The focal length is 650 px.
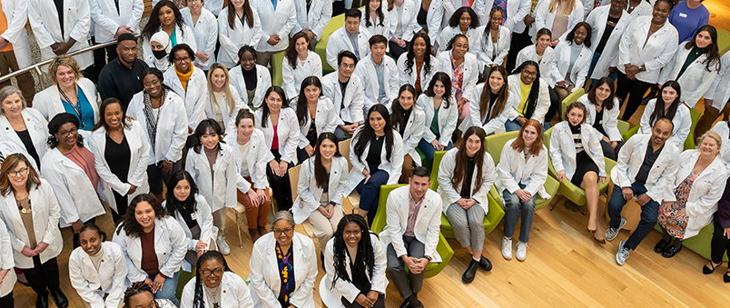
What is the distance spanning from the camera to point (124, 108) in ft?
16.6

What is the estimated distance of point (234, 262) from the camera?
16.9 feet

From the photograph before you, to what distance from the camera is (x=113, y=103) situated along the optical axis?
14.5 feet

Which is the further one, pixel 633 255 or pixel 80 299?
pixel 633 255

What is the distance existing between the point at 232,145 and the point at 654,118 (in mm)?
3727

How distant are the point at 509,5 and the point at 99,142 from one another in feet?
14.9

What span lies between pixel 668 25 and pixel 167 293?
209 inches

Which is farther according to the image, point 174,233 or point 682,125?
point 682,125

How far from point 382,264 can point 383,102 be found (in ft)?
7.45

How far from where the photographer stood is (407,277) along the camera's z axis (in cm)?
481

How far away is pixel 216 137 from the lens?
15.3 feet

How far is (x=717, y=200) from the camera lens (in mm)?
5369

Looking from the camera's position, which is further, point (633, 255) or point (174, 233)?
point (633, 255)

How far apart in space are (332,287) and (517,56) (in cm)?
354

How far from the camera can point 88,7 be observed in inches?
210

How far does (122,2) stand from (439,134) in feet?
10.1

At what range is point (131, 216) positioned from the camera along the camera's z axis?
4171mm

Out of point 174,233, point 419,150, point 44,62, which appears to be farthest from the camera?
point 419,150

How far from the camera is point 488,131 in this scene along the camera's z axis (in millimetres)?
6101

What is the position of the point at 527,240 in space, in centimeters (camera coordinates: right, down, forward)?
(133, 71, 549)

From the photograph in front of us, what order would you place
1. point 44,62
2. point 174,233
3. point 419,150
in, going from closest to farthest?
point 174,233 < point 44,62 < point 419,150

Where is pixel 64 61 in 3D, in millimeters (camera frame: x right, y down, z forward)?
(-2157, -665, 4517)

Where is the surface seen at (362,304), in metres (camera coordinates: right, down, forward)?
(-0.02, 1.01, 4.40)
